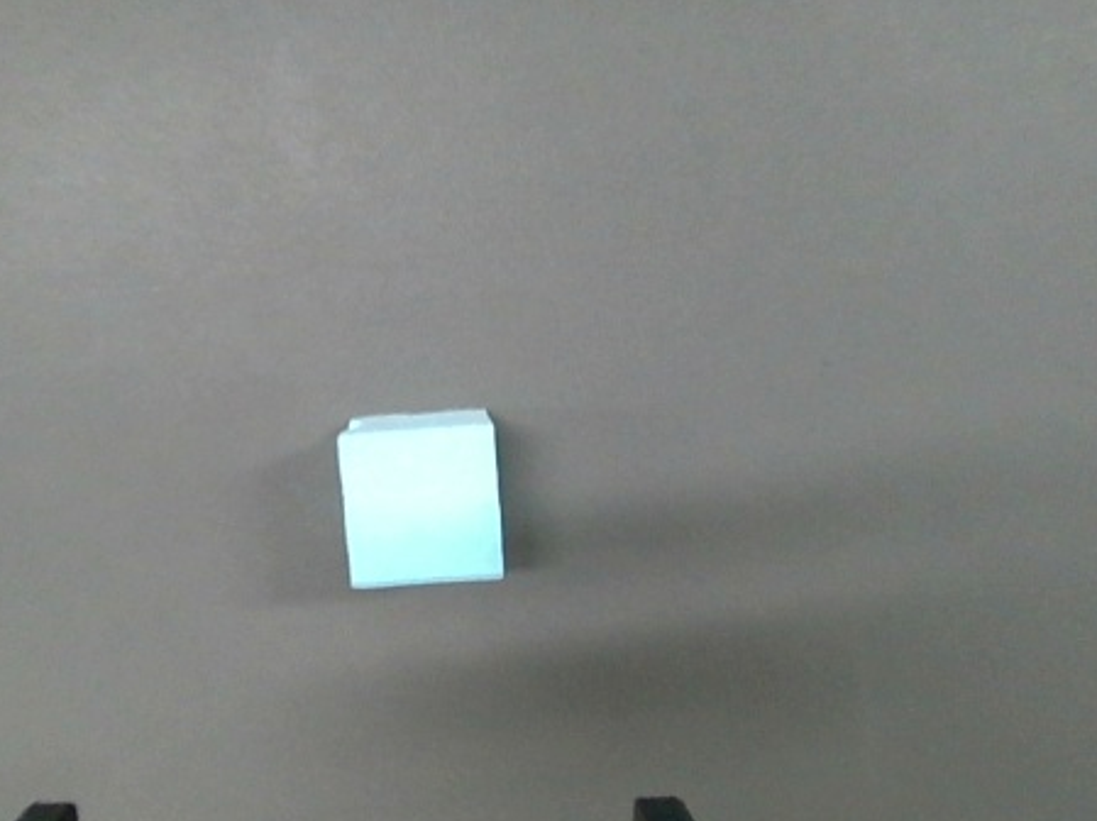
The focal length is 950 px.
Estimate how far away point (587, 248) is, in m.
0.400
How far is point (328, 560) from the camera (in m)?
0.425
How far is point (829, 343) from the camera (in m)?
0.406
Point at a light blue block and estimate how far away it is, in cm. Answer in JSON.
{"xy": [421, 475], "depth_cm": 35.7}
